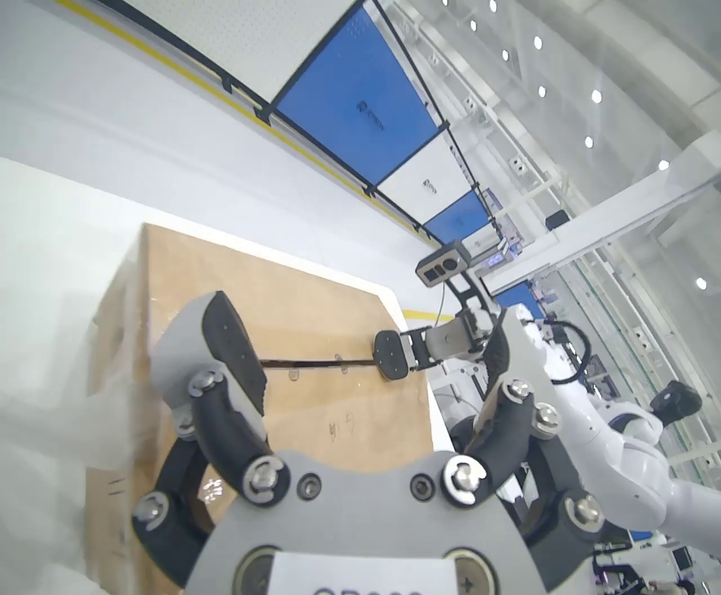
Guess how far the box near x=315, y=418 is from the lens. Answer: 0.215 m
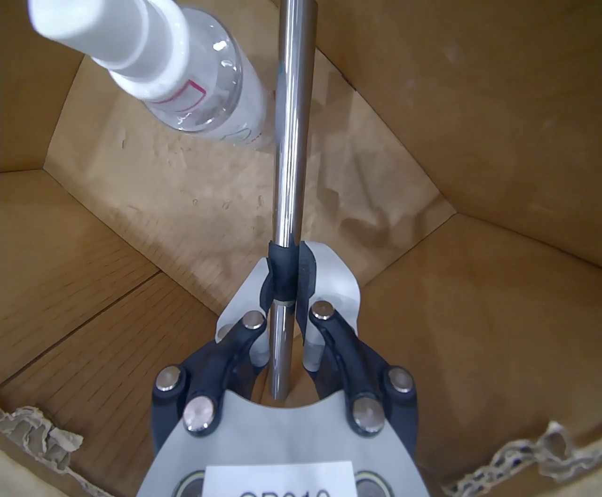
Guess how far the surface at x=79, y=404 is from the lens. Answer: 0.116 m
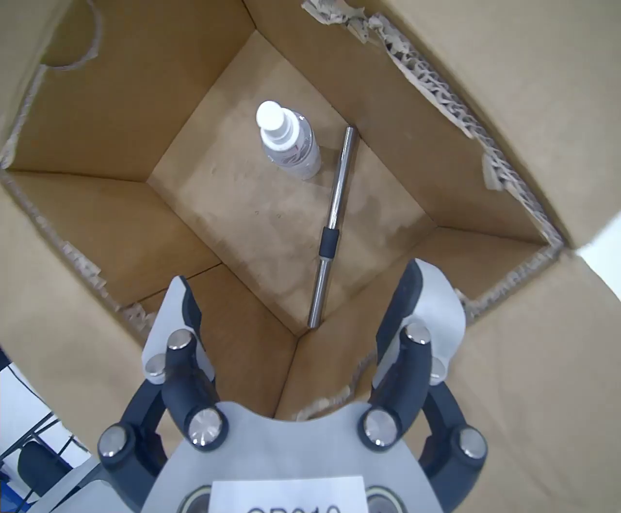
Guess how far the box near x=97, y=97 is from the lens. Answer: 0.178 m
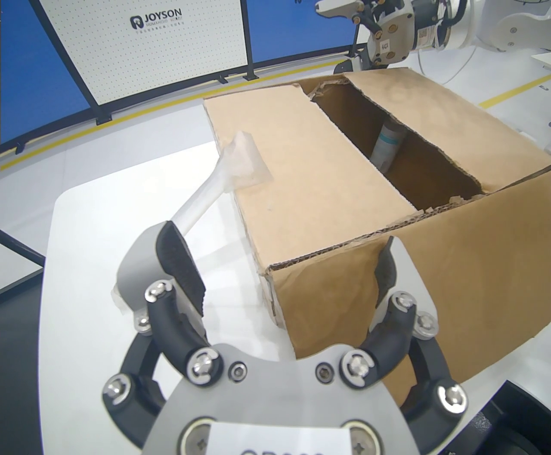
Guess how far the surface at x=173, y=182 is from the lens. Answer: 0.394 m
